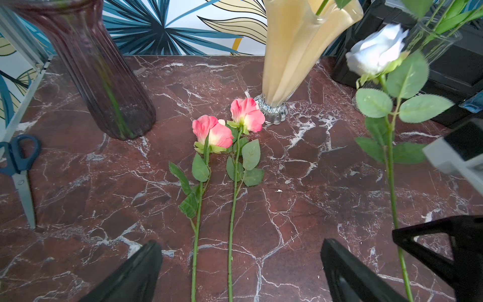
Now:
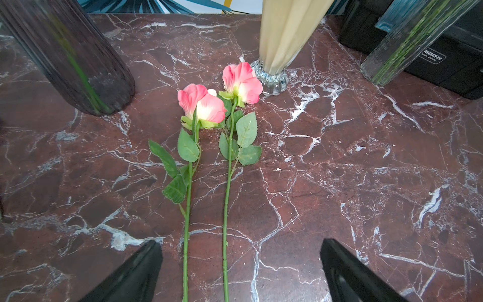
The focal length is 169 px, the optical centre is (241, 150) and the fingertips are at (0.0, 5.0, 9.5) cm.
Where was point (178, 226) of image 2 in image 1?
[188, 240]
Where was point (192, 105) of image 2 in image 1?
[204, 132]
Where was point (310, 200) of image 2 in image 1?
[309, 220]
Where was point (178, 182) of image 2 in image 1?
[191, 198]
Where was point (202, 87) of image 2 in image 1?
[213, 118]
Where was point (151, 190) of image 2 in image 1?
[165, 207]
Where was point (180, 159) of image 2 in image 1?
[192, 179]
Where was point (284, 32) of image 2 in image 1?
[282, 76]
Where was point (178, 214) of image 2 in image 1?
[188, 230]
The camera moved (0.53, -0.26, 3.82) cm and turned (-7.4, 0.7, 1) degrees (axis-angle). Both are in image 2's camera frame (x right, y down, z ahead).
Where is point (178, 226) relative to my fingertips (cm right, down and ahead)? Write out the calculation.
Match in image 1: (188, 240)
Lens distortion: small
Without the rotation = (188, 240) rotated by (7.4, -0.7, -1) degrees = (190, 215)
Disparity in x = 190 - 178 = 12 px
Pixels from centre = 190 - 241 = -51 px
Depth = (focal length × move right - pixels from centre × move ahead) / disparity = (169 × 0.53 - (-51) × 3.82) / 12 = (89.57 - (-194.82)) / 12 = 284.39 / 12 = 23.7 cm
Right of the camera ≈ -8.8 cm
Down from the camera ≈ 10.0 cm
Offset = (right, down, depth) - fingertips = (-8.8, 10.0, 23.7) - (0.0, 5.0, 9.5) = (-8.8, 5.0, 14.2) cm
Would the fingertips close on that exact spot? no
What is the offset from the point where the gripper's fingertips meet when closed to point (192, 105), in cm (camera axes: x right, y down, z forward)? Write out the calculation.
Match in image 1: (204, 132)
Lens distortion: small
Without the rotation = (204, 132) rotated by (7.4, -0.7, -1) degrees = (200, 110)
Disparity in x = 200 - 192 = 8 px, too small to triangulate
Estimated depth ≈ 27.1 cm
Right of the camera ≈ -7.8 cm
Down from the camera ≈ -6.7 cm
Offset = (right, down, depth) - fingertips = (-7.8, -6.7, 27.1) - (0.0, 5.0, 9.5) = (-7.8, -11.7, 17.6) cm
Would the fingertips close on that exact spot? no
